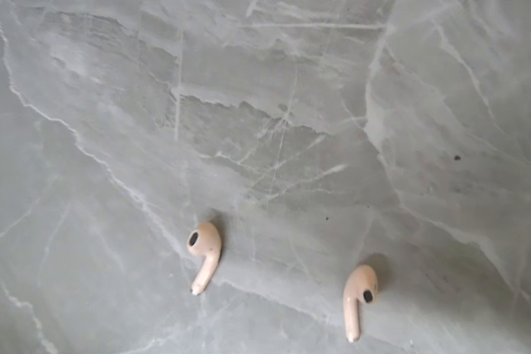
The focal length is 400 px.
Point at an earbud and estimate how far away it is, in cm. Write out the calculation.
Location: (362, 279)
Opposite edges: (345, 327), (370, 267)
Size in pixels = sqrt((370 - 345)^2 + (327 - 267)^2) = 65 px
True size: about 2.8 cm
Distance = focal length * true size / size in pixels = 400 * 2.8 / 65 = 17.2 cm
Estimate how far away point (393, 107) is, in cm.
18.1
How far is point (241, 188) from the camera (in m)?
0.192
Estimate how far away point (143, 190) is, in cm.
20.1
